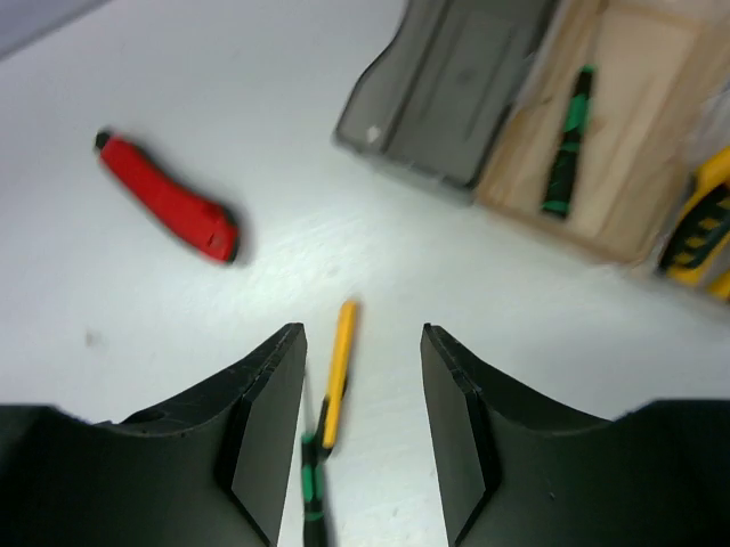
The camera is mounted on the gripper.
- Is the red utility knife at (169, 198) to the right of the tool center point of the end effector? Write 1 for yes and 0 for no.
- 0
- Direction check: does moving the dark grey bin at (451, 86) to the red utility knife at (169, 198) mean going left or right in the image?
- left
- Would the tan bin at (622, 68) need to move right to be level horizontally with the gripper, the gripper staying put? Write 1 for yes and 0 for no.
- 0
